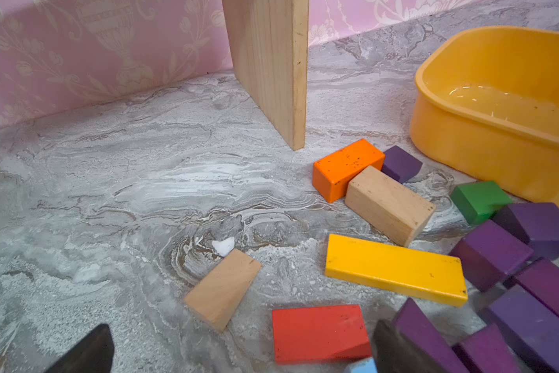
**Question:** If the robot shifts sideways to the camera's left, does it go away from or toward the brick at (493, 254)? Format: JSON
**Answer:** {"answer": "away from"}

**Question:** Which way would a fan aimed from the brick at (493, 254) at the red block at (315, 334) push the air, right or left as seen by the camera? Format: JSON
**Answer:** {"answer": "left"}

**Question:** If we keep only the pixel columns to the left of the red block at (315, 334)'s center, is the yellow block at (425, 275)'s center kept? Format: JSON
**Answer:** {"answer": "no"}

**Question:** Sliding the yellow block at (425, 275) straight sideways out of the frame, which way is the shorter trip, left or right? Format: JSON
**Answer:** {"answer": "right"}

**Question:** Scrolling through this picture from its upper end, which of the red block at (315, 334) or the brick at (493, 254) do you come across first? Format: JSON
**Answer:** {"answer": "the brick"}

